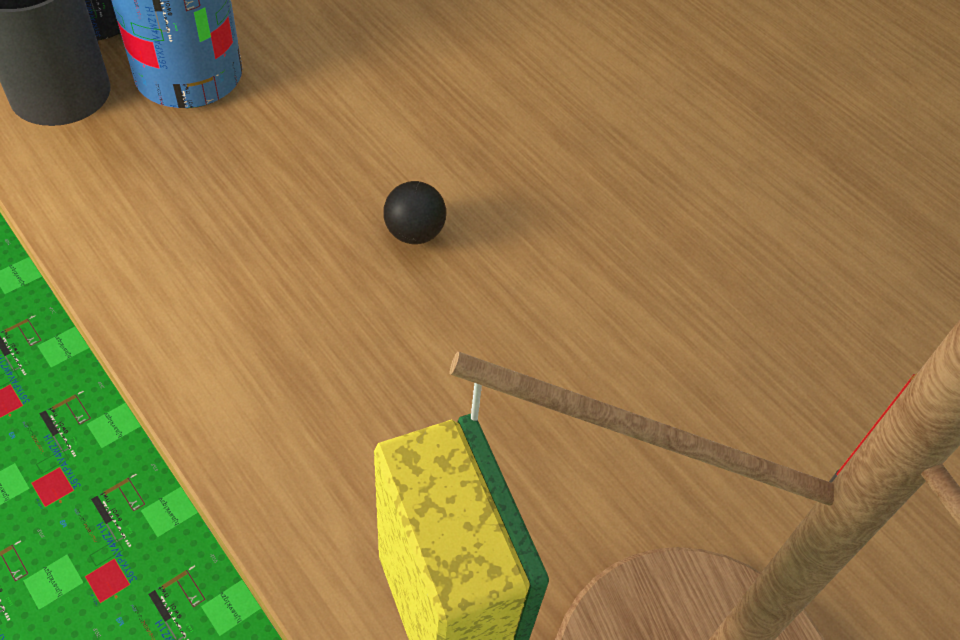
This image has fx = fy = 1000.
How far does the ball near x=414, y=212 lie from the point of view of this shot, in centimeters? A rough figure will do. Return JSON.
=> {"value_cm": 66}
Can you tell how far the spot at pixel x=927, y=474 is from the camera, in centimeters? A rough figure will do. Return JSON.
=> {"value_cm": 29}
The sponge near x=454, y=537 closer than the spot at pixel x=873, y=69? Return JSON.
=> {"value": true}
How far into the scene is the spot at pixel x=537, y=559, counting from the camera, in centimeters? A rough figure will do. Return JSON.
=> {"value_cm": 30}
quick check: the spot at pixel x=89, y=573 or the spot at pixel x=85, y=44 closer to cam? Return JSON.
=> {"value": "spot at pixel x=85, y=44"}
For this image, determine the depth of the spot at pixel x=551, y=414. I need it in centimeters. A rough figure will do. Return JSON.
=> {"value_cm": 62}
